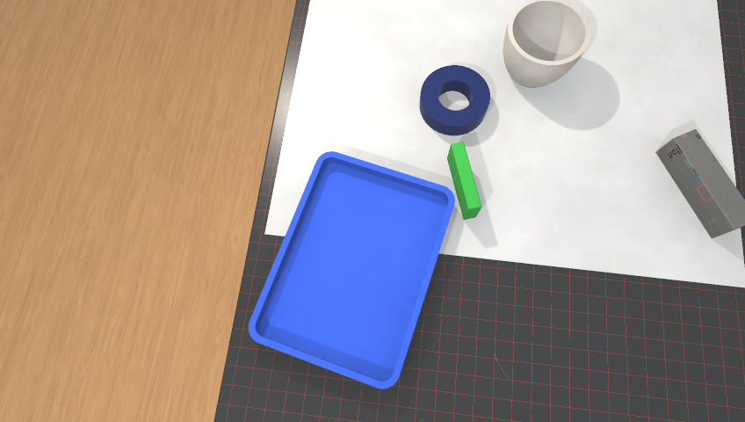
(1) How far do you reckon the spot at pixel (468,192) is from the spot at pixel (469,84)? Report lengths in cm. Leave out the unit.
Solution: 11.3
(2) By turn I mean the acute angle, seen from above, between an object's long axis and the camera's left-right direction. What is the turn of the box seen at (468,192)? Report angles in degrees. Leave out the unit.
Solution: 79
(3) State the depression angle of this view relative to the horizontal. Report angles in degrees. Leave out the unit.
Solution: 73
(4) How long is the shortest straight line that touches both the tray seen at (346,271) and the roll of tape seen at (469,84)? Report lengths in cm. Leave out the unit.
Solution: 5.7
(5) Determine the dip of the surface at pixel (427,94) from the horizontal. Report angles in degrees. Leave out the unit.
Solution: 0
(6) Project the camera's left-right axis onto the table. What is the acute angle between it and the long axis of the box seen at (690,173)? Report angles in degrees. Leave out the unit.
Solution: 68
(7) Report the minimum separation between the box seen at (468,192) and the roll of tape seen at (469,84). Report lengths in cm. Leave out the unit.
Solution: 2.2
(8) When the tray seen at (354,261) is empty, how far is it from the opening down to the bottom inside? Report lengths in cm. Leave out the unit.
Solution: 1.4
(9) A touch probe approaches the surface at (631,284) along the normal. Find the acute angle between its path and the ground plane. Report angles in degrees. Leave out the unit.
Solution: 90
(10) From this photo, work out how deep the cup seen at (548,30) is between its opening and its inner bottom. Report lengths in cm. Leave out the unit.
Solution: 5.4
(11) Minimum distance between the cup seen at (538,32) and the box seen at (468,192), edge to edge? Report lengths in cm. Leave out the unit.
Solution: 8.7
